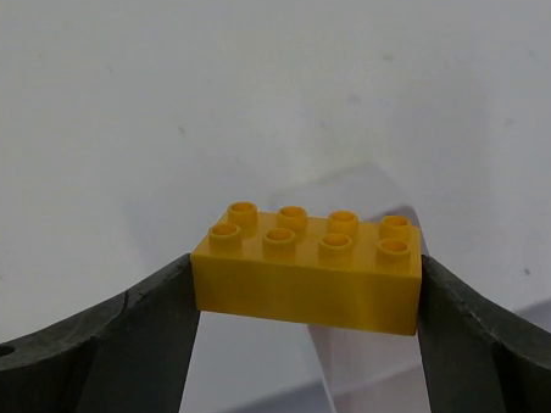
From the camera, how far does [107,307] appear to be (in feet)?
0.336

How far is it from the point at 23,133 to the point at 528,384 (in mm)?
336

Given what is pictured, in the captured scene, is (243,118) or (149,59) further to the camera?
(243,118)

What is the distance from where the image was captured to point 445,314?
0.100m

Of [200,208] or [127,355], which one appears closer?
[127,355]

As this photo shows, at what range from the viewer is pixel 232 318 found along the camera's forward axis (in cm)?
42.2

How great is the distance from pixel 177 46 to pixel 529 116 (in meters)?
0.274

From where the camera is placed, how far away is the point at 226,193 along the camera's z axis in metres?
0.364

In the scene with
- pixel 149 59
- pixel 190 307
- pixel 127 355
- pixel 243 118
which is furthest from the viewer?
pixel 243 118

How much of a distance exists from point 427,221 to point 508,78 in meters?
0.132

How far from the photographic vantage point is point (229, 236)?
5.26 inches

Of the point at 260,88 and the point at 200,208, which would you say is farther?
the point at 200,208

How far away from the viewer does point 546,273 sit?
1.483 ft

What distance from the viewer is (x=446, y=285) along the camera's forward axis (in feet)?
0.354

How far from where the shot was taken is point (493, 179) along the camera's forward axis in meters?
0.390

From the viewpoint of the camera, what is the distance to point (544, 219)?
41.8 centimetres

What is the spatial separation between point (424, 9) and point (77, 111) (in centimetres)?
24.0

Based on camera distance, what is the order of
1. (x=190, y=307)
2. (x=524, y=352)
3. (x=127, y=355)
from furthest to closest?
(x=190, y=307)
(x=127, y=355)
(x=524, y=352)

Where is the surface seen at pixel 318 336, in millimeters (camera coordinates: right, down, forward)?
(30, 90, 329)

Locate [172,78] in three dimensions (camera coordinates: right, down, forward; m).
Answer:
(-0.066, -0.083, 0.319)

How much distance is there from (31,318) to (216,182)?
0.185 m

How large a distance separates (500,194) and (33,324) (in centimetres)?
39.9

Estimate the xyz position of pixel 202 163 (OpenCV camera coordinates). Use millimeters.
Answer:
(-51, -31, 350)
